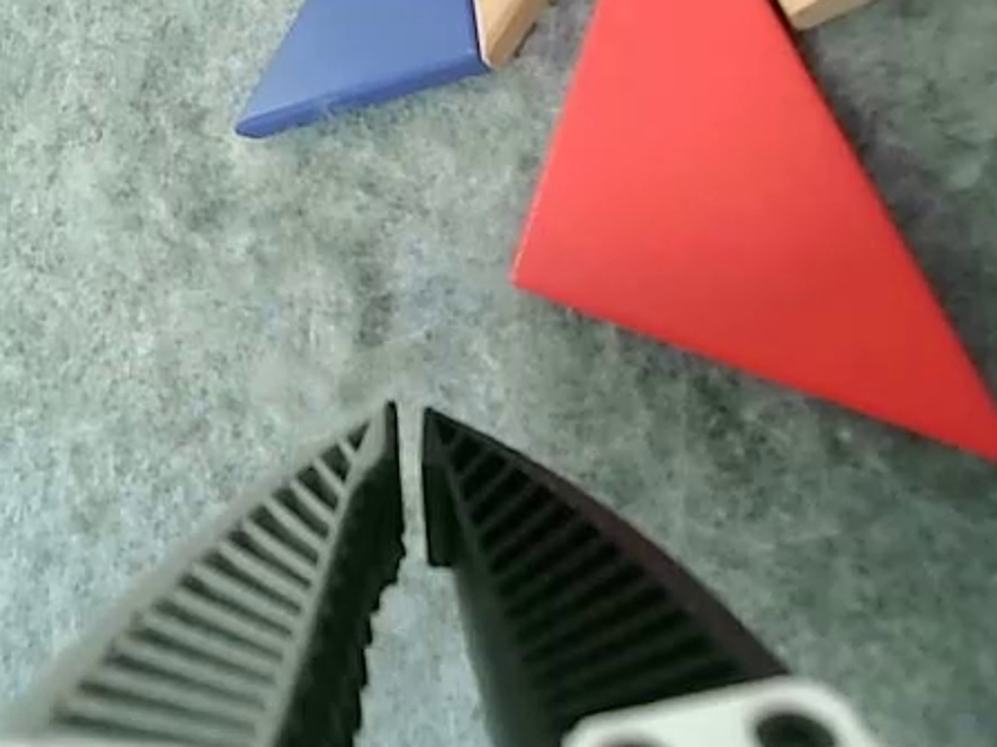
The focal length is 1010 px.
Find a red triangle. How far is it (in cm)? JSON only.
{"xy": [705, 217], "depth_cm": 11.9}
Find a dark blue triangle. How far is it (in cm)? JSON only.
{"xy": [384, 27], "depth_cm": 13.8}
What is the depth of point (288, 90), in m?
0.143
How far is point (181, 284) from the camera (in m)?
0.154
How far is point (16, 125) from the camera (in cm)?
17.2
